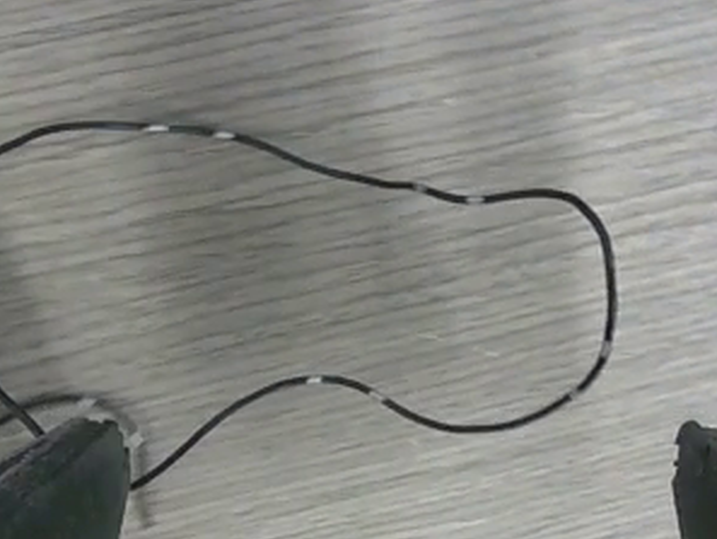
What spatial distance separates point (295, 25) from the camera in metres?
0.187

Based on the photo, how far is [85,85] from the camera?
186 mm

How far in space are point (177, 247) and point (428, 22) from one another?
67 mm

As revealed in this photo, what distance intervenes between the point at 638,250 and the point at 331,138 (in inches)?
2.78

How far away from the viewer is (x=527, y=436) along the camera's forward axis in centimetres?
21.3

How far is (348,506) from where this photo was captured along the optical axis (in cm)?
21.3

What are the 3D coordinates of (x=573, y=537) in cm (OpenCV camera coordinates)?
(5.2, 6.4, 22.1)

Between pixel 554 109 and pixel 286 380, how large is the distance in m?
0.080

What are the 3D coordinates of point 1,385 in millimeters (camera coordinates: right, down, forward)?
(-74, 24, 199)

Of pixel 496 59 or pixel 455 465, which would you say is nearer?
pixel 496 59

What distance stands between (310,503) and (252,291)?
51 mm

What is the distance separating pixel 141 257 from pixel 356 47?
0.197ft

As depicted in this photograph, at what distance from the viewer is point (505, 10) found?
189 mm

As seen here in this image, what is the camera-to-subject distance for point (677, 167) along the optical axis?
0.657ft

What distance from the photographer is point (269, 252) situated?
197 millimetres

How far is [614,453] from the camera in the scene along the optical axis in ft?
0.709

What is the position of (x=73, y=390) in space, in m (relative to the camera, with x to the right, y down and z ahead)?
(-0.059, 0.025, 0.201)

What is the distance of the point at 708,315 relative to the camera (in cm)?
21.0

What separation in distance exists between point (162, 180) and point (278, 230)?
0.081 feet
